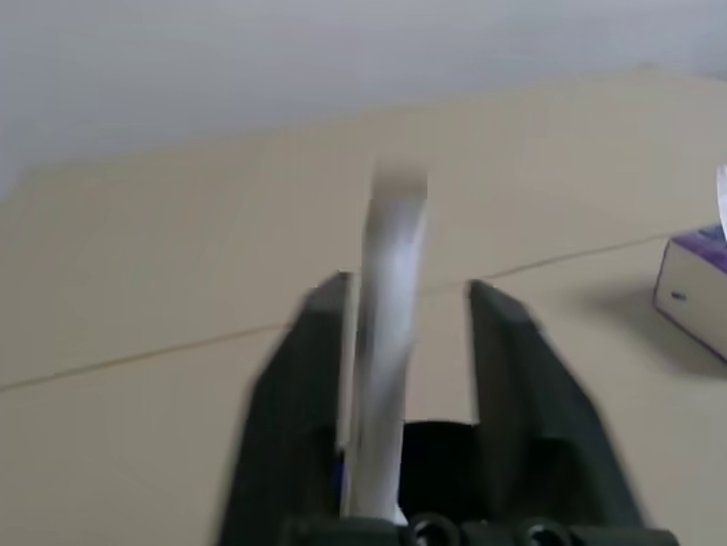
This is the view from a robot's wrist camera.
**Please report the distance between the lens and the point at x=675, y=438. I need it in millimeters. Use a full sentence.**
The point at x=675, y=438 appears at a camera distance of 311 mm.

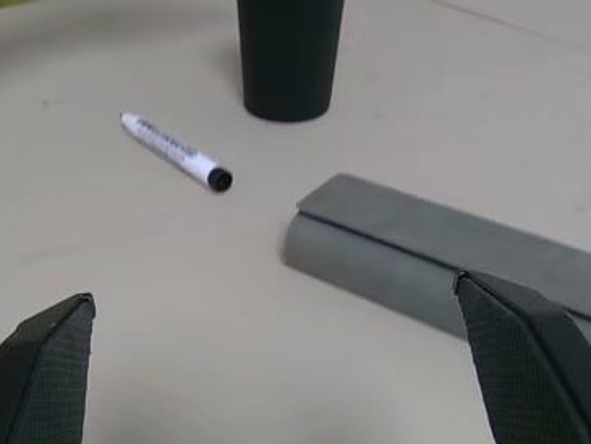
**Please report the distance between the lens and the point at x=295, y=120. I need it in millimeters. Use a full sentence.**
The point at x=295, y=120 appears at a camera distance of 450 mm.

